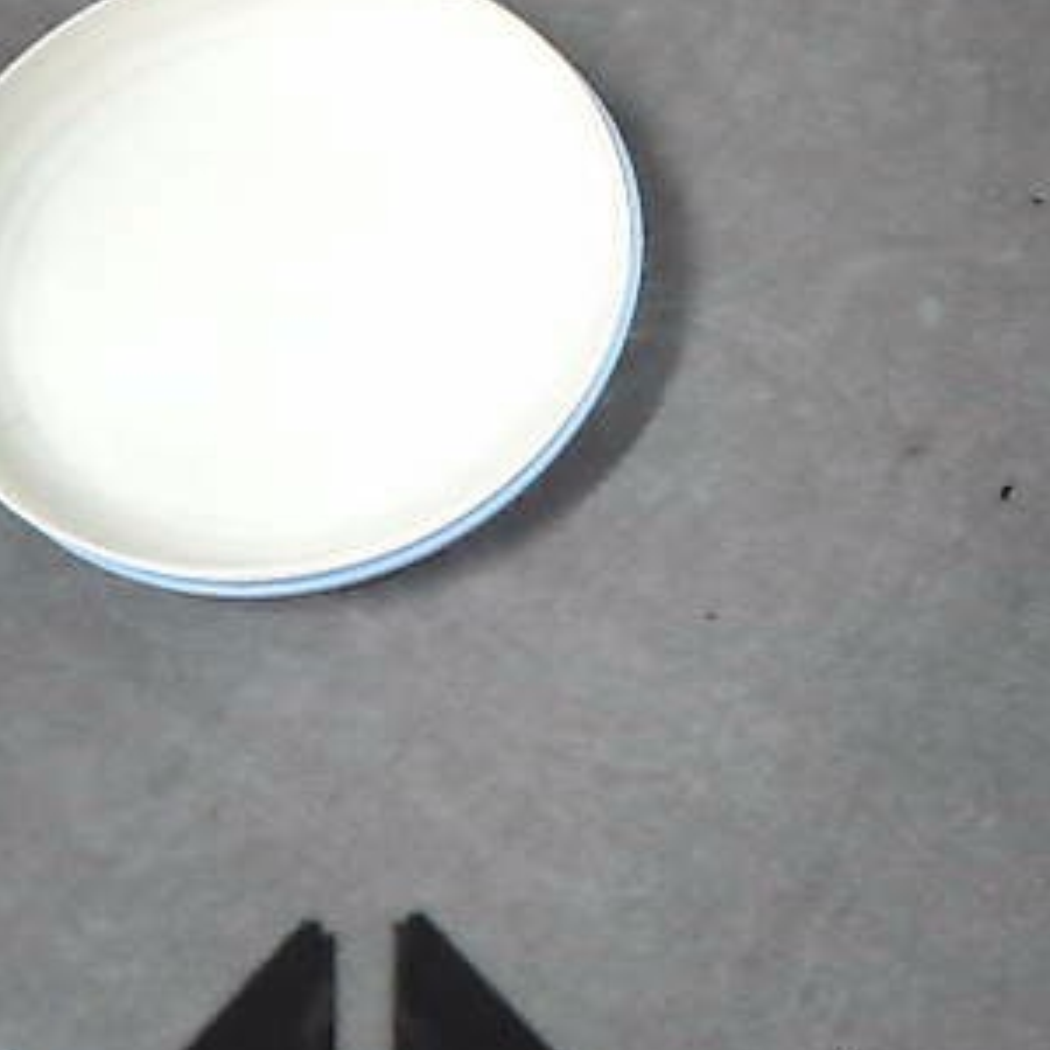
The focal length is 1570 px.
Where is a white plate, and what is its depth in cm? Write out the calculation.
Position in the image: (271, 281)
Endpoints: (25, 516), (520, 21)
Span in the image = √((520 − 25)² + (516 − 21)²) = 700 px
Physical span ≈ 19.9 cm
Distance from the camera = focal length × physical span / span in the image = 1570 × 19.9 / 700 = 44.6 cm
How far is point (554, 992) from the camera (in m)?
0.375
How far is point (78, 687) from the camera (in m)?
0.431
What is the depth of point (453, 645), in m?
0.412
